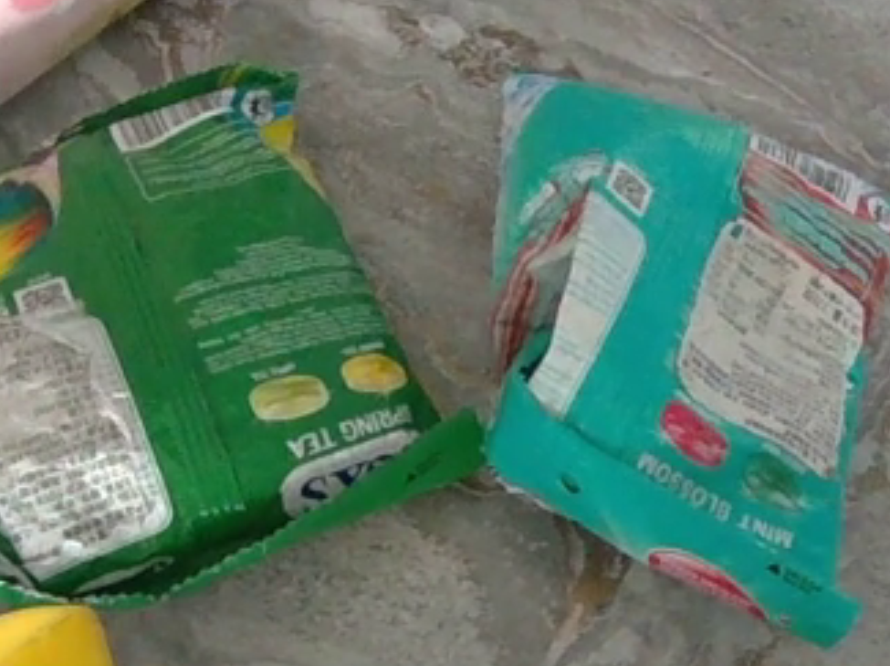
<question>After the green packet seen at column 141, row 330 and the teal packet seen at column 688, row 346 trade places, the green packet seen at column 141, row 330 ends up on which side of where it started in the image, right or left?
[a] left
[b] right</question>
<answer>b</answer>
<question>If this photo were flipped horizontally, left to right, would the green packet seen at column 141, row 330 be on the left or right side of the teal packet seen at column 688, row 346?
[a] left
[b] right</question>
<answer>b</answer>
